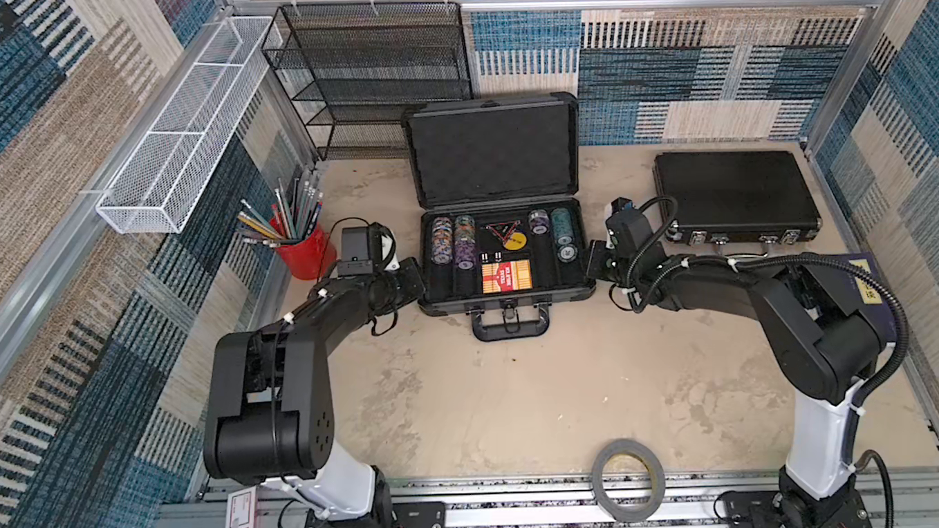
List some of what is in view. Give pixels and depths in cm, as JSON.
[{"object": "grey tape roll", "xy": [619, 511], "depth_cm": 74.1}, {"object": "bundle of coloured pencils", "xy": [294, 215], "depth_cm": 97.8}, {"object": "black wire mesh shelf", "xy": [332, 53], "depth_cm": 106.2}, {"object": "white wire mesh basket", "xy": [157, 189], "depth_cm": 71.4}]
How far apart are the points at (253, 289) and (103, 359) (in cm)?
35.3
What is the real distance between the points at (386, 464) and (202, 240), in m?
0.476
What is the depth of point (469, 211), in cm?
107.7
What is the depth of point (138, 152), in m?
0.697
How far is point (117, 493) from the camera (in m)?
0.701
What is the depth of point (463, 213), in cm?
106.1
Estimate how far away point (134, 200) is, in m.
0.691
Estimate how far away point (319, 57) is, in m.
1.070
